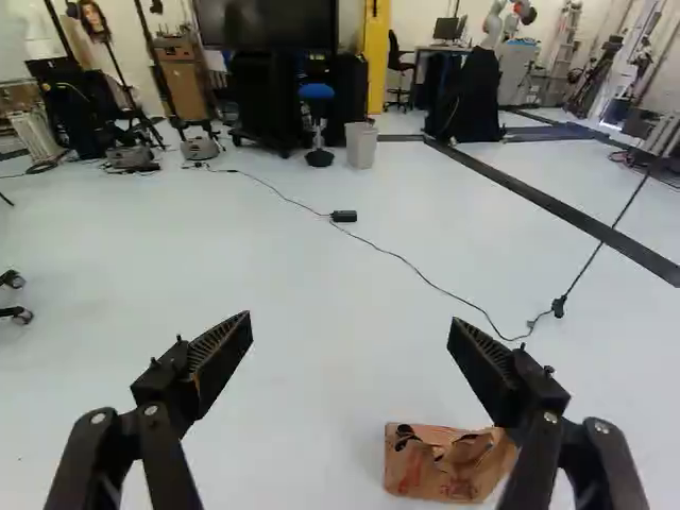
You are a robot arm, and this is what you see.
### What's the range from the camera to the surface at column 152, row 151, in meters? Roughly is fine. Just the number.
3.05

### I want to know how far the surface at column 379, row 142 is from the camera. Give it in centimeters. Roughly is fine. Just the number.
364

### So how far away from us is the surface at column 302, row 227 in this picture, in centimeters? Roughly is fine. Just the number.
189

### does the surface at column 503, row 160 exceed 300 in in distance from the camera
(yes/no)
no

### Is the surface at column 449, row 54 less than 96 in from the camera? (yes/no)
no

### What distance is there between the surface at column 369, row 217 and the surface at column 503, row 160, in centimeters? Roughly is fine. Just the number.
235

